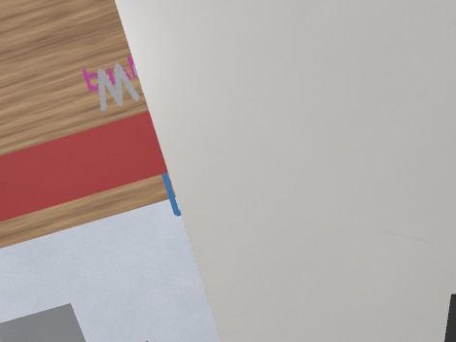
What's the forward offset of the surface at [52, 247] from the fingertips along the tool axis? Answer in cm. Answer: 8.9 centimeters.
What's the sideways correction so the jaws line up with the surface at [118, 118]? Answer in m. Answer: Left 0.030 meters.
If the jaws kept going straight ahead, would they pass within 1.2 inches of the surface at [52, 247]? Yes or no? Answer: No.
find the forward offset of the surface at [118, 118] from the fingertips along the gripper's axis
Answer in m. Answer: 0.089 meters.
